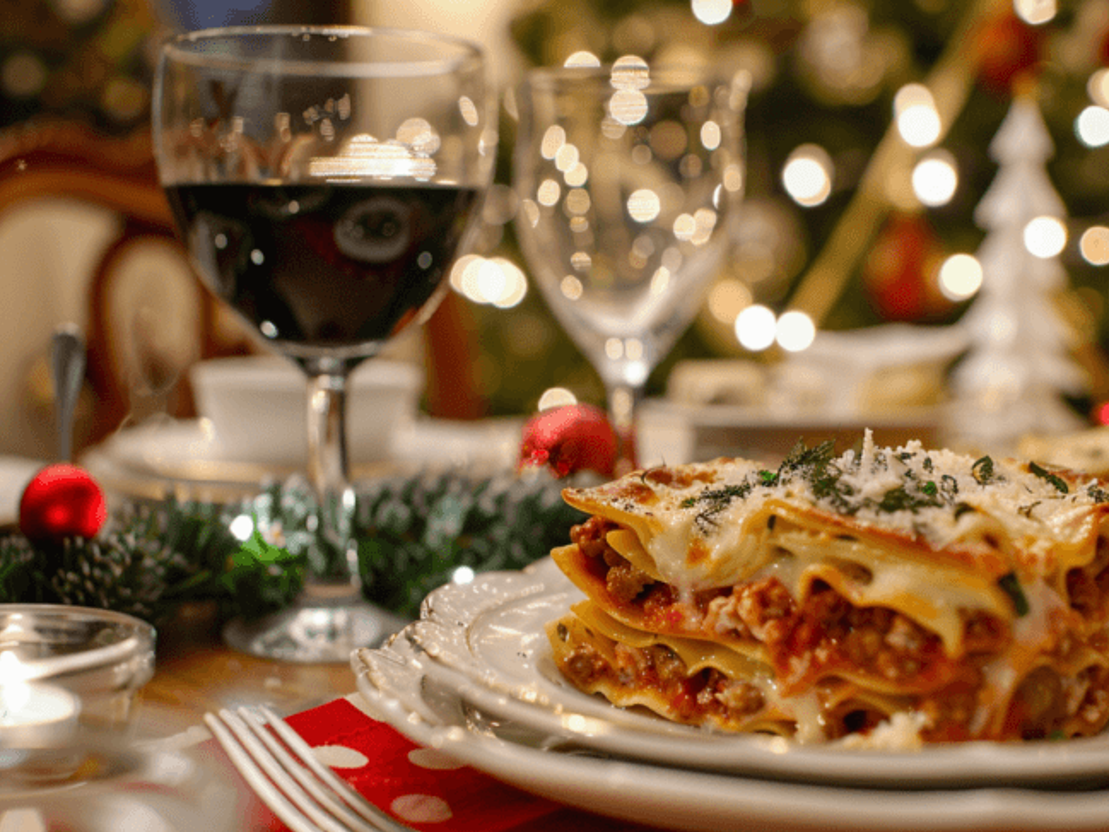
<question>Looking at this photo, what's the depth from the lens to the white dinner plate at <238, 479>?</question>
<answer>It's 31.6 inches away.</answer>
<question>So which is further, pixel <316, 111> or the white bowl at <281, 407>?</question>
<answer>The white bowl at <281, 407> lies farther out.</answer>
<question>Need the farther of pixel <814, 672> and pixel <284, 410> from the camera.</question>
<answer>Pixel <284, 410> is the more distant one.</answer>
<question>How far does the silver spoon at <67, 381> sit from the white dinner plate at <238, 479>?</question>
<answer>Roughly 3.5 inches in a straight line.</answer>
